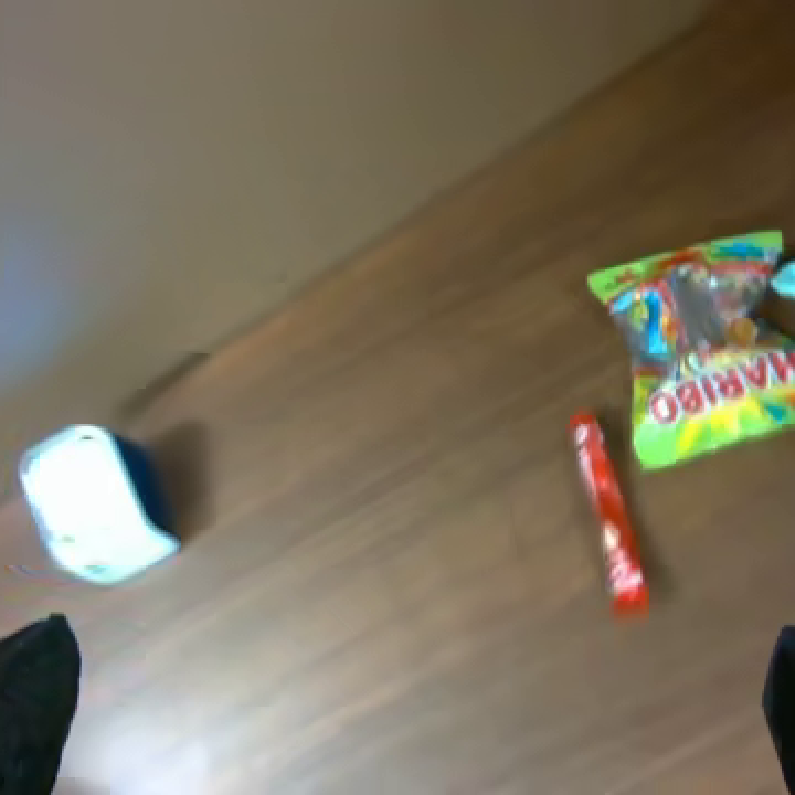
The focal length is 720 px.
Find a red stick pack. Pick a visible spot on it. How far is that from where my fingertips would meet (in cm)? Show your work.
Where the fingertips would meet: pixel (420, 658), depth ≈ 9.5 cm
Red stick pack: pixel (610, 513), depth ≈ 51.9 cm
Ahead = object depth − fingertip depth = 51.9 − 9.5 = 42.4 cm
Right of the fingertips ≈ 13.7 cm
Down from the fingertips ≈ 5.1 cm
Distance = √(ahead² + right² + down²) = √(42.4² + 13.7² + 5.1²) = 44.8 cm
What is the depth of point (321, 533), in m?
0.615
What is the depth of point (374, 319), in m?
0.679
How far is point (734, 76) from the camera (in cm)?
64.8
